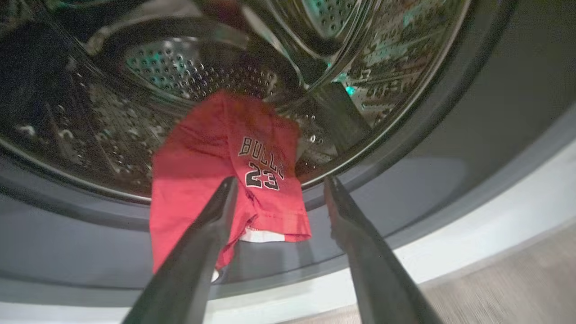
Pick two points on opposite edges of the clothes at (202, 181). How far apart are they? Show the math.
Actual size: about 13.2 cm
Opposite edges: (152, 185), (296, 175)
Size in the image = sqrt((296 - 152)^2 + (185 - 175)^2) = 144 px
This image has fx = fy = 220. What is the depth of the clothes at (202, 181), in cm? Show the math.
Distance from the camera = focal length * actual size / size in the image = 220 * 13.2 / 144 = 20.2 cm
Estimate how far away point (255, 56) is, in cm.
40.0
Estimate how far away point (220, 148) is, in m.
0.22
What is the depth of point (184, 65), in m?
0.39
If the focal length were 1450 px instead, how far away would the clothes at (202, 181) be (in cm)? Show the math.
Distance from the camera = focal length * actual size / size in the image = 1450 * 13.2 / 144 = 132.9 cm
